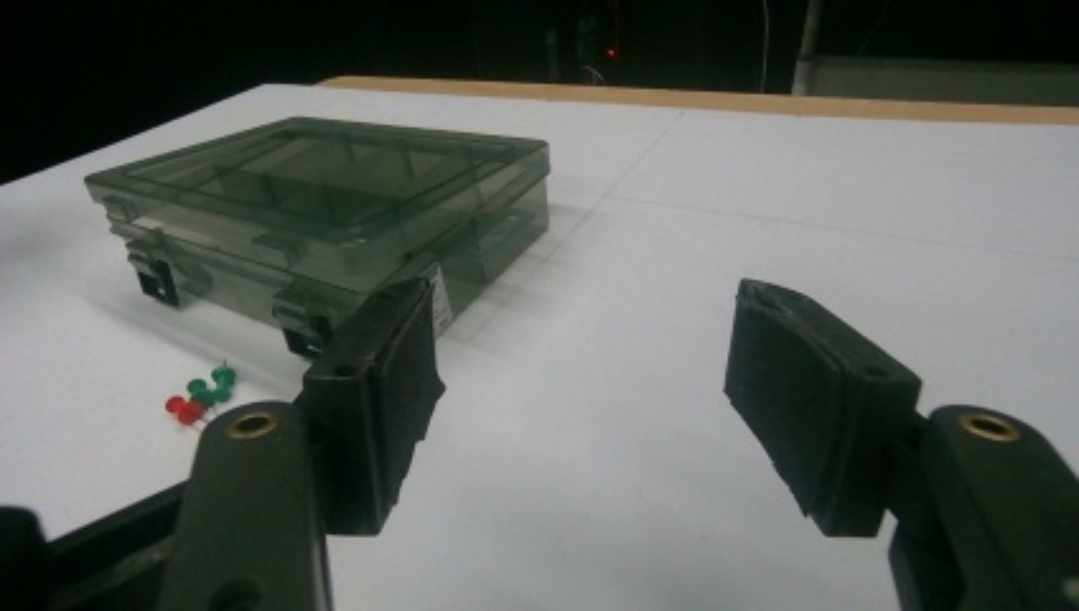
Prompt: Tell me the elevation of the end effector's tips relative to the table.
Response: 7.4cm

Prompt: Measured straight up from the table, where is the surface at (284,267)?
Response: 4.4cm

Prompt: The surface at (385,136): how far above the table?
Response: 4.1cm

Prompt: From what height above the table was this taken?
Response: 14.8cm

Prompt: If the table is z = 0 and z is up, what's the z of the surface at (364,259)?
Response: 5.2cm

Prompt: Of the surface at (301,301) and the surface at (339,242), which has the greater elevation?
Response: the surface at (339,242)

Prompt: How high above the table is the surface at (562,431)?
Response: 0.0cm

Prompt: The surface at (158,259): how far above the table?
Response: 2.7cm

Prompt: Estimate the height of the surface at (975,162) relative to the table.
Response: 0.0cm

